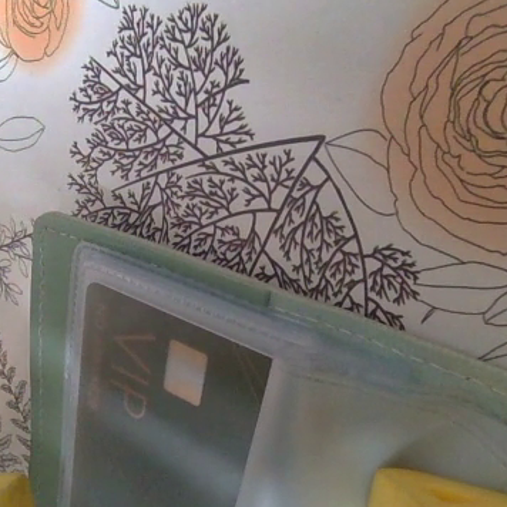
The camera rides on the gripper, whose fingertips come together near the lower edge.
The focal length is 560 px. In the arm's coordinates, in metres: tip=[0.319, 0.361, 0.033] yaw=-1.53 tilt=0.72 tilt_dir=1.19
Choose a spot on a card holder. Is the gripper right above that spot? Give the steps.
Card holder: at (44, 372)
Going straight down, the gripper lands at: (242, 469)
Offset right in the image ~ -0.058 m
Offset up in the image ~ 0.007 m
Image right, in the arm's axes = (cos(yaw), sin(yaw)) = (cos(-1.53), sin(-1.53)) = (0.041, -0.999)
Image up, in the arm's axes = (-sin(yaw), cos(yaw)) = (0.999, 0.041)
Move = offset right * image right + offset up * image up = -0.058 * (0.041, -0.999) + 0.007 * (0.999, 0.041) = (0.005, 0.058) m
Target = tip + move = (0.319, 0.361) + (0.005, 0.058) = (0.324, 0.419) m
Length of the move = sqrt(0.005**2 + 0.058**2) = 0.058 m
Lined up (within 0.02 m)? 0.058 >= 0.02, so no
